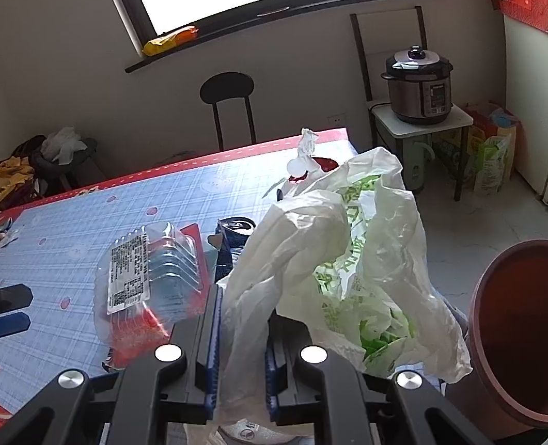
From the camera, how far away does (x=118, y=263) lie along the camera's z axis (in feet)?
0.943

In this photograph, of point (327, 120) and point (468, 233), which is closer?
point (468, 233)

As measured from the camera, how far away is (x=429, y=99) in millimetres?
1032

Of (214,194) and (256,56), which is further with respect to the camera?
(256,56)

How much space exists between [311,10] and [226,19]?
39.7 cm

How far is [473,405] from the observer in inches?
11.90

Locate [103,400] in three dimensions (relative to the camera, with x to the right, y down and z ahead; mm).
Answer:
(-39, 44, 59)

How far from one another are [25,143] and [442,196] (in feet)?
7.036

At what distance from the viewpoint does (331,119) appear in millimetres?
1504

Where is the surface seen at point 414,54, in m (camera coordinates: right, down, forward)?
(0.562, -0.633, 1.019)

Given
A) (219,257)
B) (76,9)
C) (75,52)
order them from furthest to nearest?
1. (75,52)
2. (76,9)
3. (219,257)

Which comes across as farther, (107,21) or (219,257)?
(107,21)

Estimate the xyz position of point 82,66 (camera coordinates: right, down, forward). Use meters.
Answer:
(-0.901, -0.756, 1.192)

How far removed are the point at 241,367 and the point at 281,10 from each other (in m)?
1.421

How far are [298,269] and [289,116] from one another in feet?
4.851

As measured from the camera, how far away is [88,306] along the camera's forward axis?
1.465 feet

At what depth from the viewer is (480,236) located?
1182 millimetres

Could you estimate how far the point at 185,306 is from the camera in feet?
0.823

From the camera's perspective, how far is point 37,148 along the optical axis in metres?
1.241

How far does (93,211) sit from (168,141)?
0.915 metres

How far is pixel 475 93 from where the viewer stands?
4.505 ft

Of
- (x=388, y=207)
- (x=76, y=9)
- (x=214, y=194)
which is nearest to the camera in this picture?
(x=388, y=207)

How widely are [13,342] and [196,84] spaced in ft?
4.161
